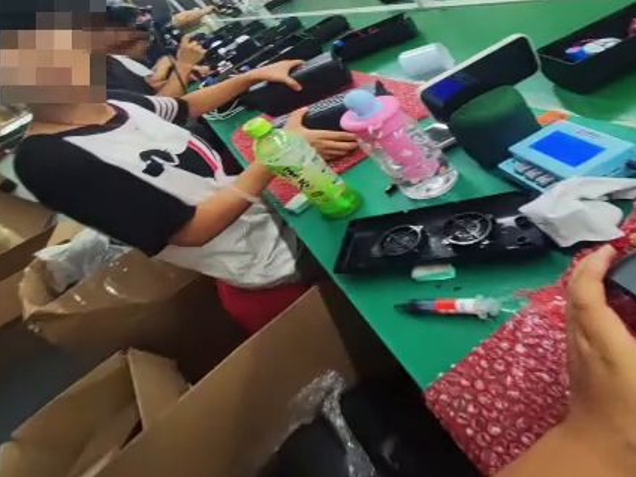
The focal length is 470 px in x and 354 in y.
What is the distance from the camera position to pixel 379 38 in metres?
1.144

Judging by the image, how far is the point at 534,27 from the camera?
39.62 inches

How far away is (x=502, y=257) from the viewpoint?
1.531 feet

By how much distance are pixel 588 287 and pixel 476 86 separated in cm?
42.5

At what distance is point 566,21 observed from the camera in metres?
0.971

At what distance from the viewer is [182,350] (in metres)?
1.425

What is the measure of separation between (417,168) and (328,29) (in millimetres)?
1300

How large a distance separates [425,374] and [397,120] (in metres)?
0.320

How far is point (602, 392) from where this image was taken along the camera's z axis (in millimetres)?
280

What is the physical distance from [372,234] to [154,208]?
1.140 ft

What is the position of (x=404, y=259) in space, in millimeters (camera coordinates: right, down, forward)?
(95, 26, 537)

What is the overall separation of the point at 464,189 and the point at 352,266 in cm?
18.3

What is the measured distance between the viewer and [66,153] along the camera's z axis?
0.680 metres

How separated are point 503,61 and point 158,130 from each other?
1.936 feet

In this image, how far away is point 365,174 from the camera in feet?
2.296

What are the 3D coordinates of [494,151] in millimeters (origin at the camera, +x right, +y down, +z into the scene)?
(207, -134, 528)

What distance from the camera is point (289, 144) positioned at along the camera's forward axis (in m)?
0.565

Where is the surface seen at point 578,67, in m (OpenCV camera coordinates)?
(0.360, -0.306, 0.574)
